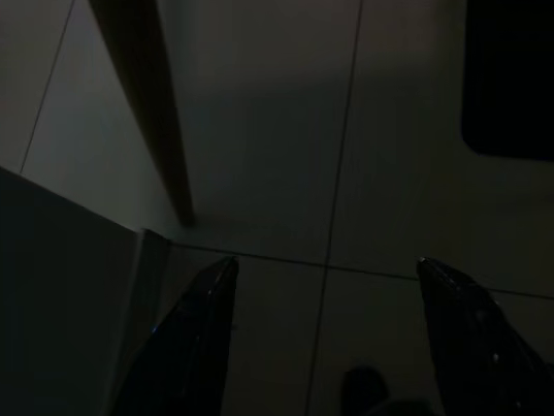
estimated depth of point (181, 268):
70.4cm.
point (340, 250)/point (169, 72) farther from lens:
Point (340, 250).
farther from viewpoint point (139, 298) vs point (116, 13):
Point (139, 298).
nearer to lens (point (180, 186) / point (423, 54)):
Point (180, 186).
